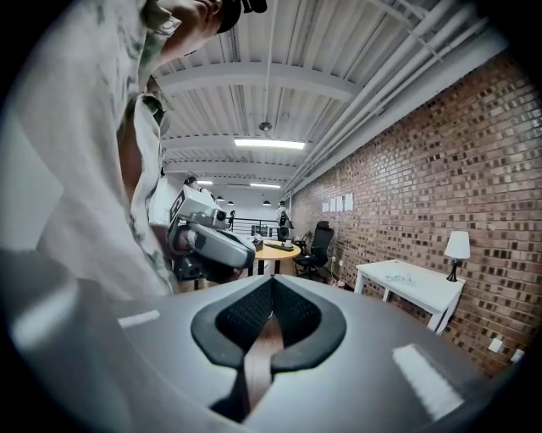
what's the real distance pixel [360, 127] to pixel [375, 149]
(in centimeters) Answer in JSON.
Answer: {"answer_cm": 55}
How far are pixel [340, 175] and pixel [316, 167] from each other? (in centimeters) Answer in JSON.
Answer: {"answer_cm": 136}
Out of pixel [360, 127] and pixel [316, 167], which one is the farther away? Answer in JSON.
Answer: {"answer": "pixel [316, 167]"}
How far off is pixel [219, 196] from whoever took this picture? (in centimeters) Answer in JSON.
Answer: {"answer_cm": 476}
